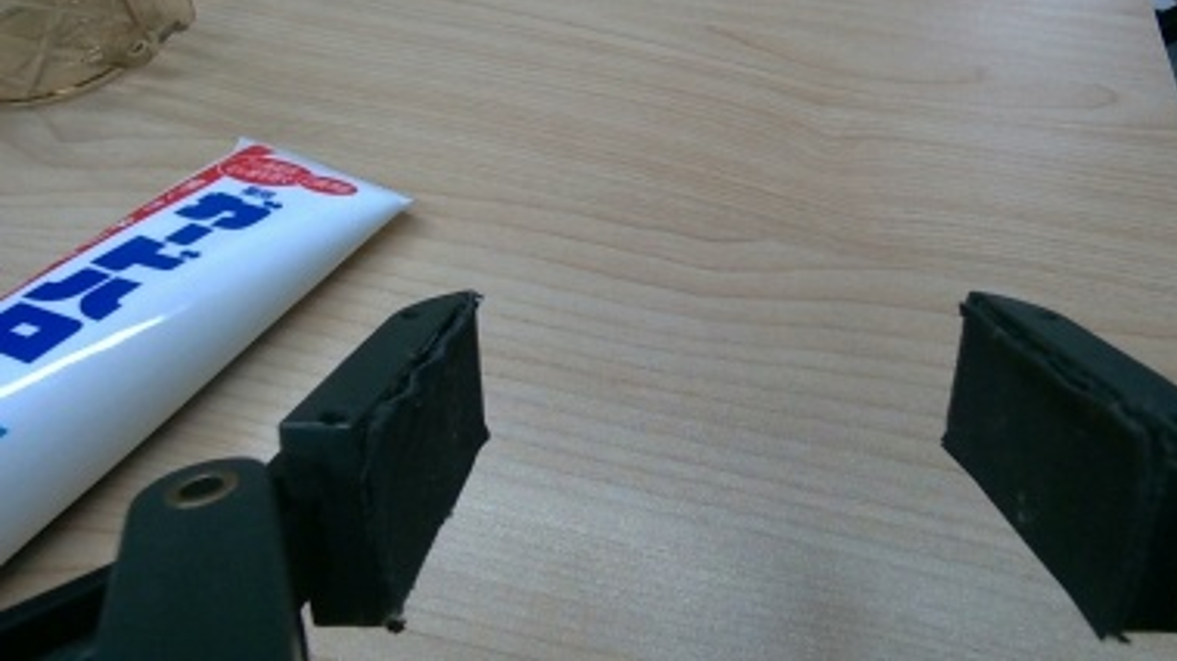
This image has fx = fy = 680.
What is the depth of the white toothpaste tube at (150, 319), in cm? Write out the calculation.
True size ~ 4.1 cm
Opposite edges: (85, 245), (204, 380)
Size in pixels = sqrt((204 - 85)**2 + (380 - 245)**2) = 180 px
Depth = focal length * true size / size in pixels = 680 * 4.1 / 180 = 15.5 cm
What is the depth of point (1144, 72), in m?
0.229
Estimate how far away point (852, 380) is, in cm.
16.3
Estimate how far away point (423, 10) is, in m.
0.253
